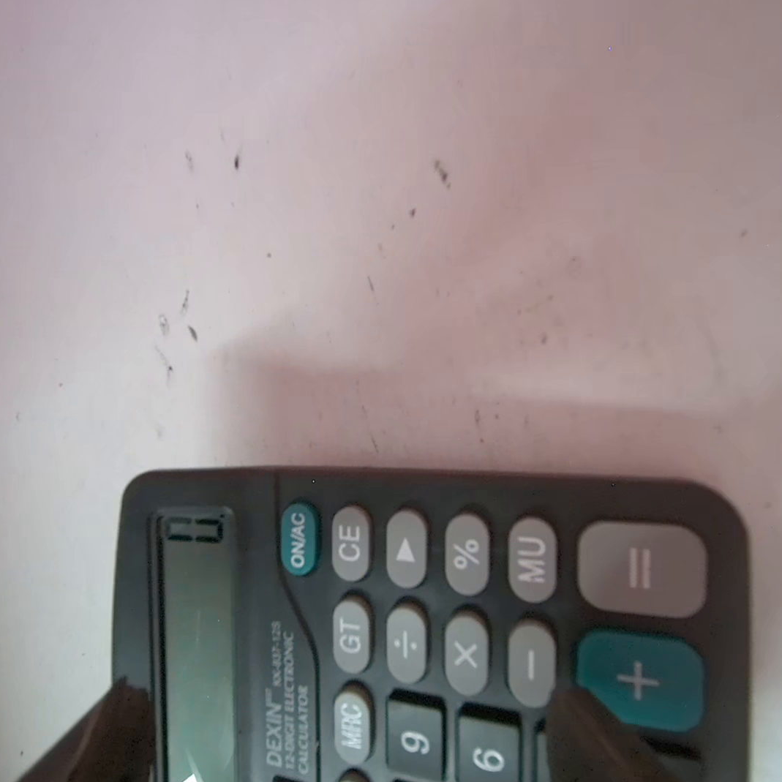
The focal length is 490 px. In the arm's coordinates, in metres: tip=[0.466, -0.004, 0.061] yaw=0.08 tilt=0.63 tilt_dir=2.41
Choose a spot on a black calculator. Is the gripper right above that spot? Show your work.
Black calculator: at (440, 608)
Where the gripper would land: (397, 674)
Error right in the picture ~ 0.009 m
Error up in the picture ~ 0.015 m
Picture right, in the arm's axes = (cos(yaw), sin(yaw)) = (cos(0.08), sin(0.08)) = (0.997, 0.080)
Picture up, in the arm's axes = (-sin(yaw), cos(yaw)) = (-0.080, 0.997)
Move = error right * picture right + error up * picture up = 0.009 * (0.997, 0.080) + 0.015 * (-0.080, 0.997) = (0.008, 0.016) m
Goal = tip + move = (0.466, -0.004) + (0.008, 0.016) = (0.474, 0.012) m
Length of the move = sqrt(0.008**2 + 0.016**2) = 0.018 m
Lined up (within 0.02 m)? 0.018 < 0.02, so yes
